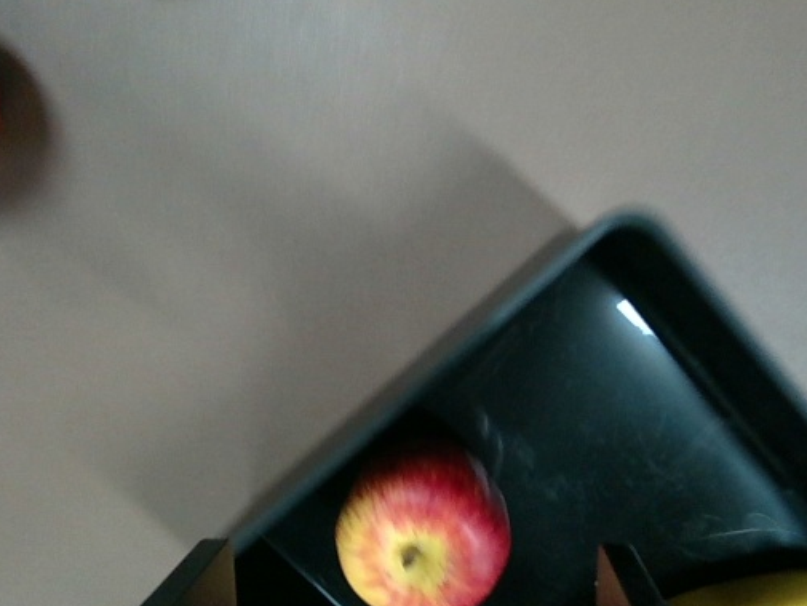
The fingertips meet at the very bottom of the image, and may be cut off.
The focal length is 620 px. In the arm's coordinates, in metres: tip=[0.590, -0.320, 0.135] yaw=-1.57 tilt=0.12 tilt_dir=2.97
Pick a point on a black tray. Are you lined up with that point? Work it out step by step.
Black tray: pixel (625, 414)
Where the gripper would land: (433, 449)
Gap right in the image ≈ 0.090 m
Gap up in the image ≈ -0.003 m
Image right, in the arm's axes = (cos(yaw), sin(yaw)) = (cos(-1.57), sin(-1.57)) = (0.001, -1.000)
Image up, in the arm's axes = (-sin(yaw), cos(yaw)) = (1.000, 0.001)
Move = gap right · image right + gap up · image up = 0.090 · (0.001, -1.000) + (-0.003) · (1.000, 0.001) = (-0.003, -0.090) m
Target = tip + move = (0.590, -0.320) + (-0.003, -0.090) = (0.587, -0.410) m
Length of the move = √((-0.003)² + (-0.090)²) = 0.090 m
Lined up (within 0.02 m)? 0.090 ≥ 0.02, so no
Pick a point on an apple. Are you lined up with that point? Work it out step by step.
Apple: pixel (422, 528)
Where the gripper would land: (433, 449)
Gap right in the image ≈ -0.004 m
Gap up in the image ≈ -0.026 m
Image right, in the arm's axes = (cos(yaw), sin(yaw)) = (cos(-1.57), sin(-1.57)) = (0.001, -1.000)
Image up, in the arm's axes = (-sin(yaw), cos(yaw)) = (1.000, 0.001)
Move = gap right · image right + gap up · image up = -0.004 · (0.001, -1.000) + (-0.026) · (1.000, 0.001) = (-0.026, 0.004) m
Target = tip + move = (0.590, -0.320) + (-0.026, 0.004) = (0.564, -0.316) m
Length of the move = √((-0.026)² + 0.004²) = 0.026 m
Lined up (within 0.02 m)? 0.026 ≥ 0.02, so no
